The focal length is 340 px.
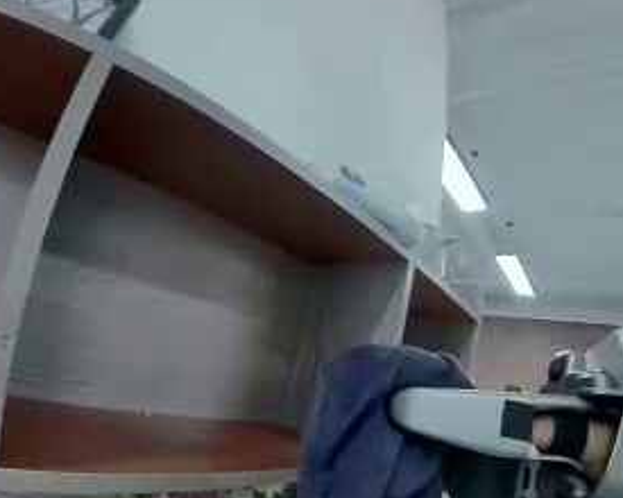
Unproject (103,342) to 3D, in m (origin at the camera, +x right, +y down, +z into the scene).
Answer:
(-0.175, 0.074, 0.247)

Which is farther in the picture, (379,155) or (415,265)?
(379,155)

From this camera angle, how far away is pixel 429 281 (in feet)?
1.311

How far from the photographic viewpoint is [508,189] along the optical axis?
2.825m

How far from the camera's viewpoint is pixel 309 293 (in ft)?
1.407

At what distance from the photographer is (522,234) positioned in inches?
133.69

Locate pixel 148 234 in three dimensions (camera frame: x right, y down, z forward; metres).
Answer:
(-0.146, -0.018, 0.290)

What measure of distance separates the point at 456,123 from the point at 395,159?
2.039 meters

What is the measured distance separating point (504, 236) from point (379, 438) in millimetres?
3918

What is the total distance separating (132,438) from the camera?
18.8 cm

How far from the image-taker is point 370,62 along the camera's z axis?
23.34 inches

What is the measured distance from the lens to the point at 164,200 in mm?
304

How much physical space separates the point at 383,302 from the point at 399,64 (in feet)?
1.813

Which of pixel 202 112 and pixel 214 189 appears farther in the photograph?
pixel 214 189

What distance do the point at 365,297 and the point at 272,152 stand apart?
0.664 feet

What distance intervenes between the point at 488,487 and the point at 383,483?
8.5cm

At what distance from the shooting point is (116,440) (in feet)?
0.567

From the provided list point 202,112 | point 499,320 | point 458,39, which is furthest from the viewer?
point 499,320

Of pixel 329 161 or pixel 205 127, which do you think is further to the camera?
pixel 329 161

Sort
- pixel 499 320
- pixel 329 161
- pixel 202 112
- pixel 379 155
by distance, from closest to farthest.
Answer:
pixel 202 112 < pixel 329 161 < pixel 379 155 < pixel 499 320

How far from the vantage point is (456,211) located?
10.687ft

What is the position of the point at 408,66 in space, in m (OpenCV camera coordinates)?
(0.209, -0.390, 0.714)

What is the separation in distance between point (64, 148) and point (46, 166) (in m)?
0.012
